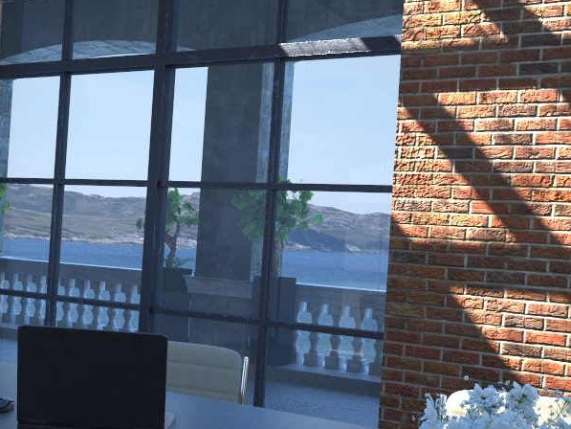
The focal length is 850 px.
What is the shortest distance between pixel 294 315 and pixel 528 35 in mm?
2058

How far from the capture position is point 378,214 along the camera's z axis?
4.92m

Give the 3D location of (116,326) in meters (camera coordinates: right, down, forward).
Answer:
(-1.16, 0.76, 5.70)

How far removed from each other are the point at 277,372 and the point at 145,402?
3.05 m

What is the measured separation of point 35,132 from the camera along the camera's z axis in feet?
20.1

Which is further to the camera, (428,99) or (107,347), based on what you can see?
(428,99)

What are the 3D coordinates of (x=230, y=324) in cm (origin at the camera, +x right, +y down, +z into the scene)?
(-35, 69, 531)

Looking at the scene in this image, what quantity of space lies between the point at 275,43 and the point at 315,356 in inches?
75.2

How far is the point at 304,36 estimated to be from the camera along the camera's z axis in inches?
204

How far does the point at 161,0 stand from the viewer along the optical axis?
561cm

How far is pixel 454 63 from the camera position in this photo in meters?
4.28

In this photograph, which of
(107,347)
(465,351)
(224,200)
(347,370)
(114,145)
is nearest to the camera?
(107,347)

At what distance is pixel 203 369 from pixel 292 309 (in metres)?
1.88

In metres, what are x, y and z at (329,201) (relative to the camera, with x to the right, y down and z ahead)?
(0.26, -0.08, 5.05)

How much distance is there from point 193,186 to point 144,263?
2.03 feet

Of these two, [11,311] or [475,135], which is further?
[11,311]

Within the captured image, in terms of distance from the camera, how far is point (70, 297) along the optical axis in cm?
584

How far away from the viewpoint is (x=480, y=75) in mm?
4220

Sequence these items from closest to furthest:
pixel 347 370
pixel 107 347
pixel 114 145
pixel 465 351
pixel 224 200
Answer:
pixel 107 347 < pixel 465 351 < pixel 347 370 < pixel 224 200 < pixel 114 145

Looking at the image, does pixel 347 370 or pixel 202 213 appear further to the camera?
pixel 202 213

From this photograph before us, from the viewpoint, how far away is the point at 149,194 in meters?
5.56

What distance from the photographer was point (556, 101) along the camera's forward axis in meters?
4.06

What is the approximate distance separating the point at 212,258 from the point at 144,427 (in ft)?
10.7
